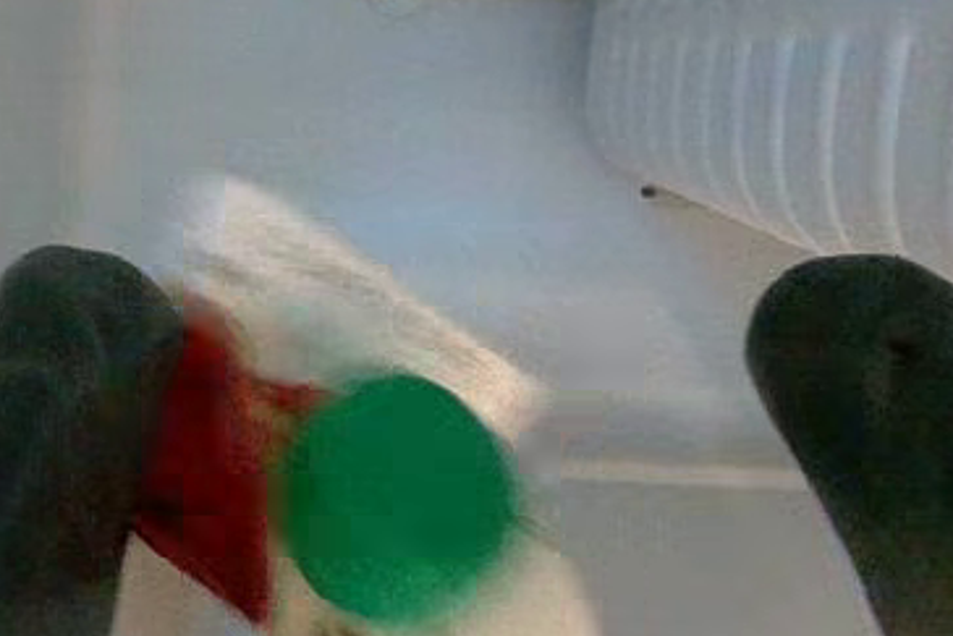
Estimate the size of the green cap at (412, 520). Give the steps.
Actual size ≈ 2.2 cm
Edge pixels: (311, 419), (476, 584)
Size in the image = √((476 − 311)² + (584 − 419)²) = 233 px
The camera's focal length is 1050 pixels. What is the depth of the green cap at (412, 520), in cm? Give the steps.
Depth = focal length × actual size ÷ size in the image = 1050 × 2.2 ÷ 233 = 9.9 cm
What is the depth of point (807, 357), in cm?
9.4
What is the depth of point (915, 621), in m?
0.081
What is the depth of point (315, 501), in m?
0.097
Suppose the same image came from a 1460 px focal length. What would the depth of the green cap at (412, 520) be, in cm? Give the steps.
Depth = focal length × actual size ÷ size in the image = 1460 × 2.2 ÷ 233 = 13.8 cm
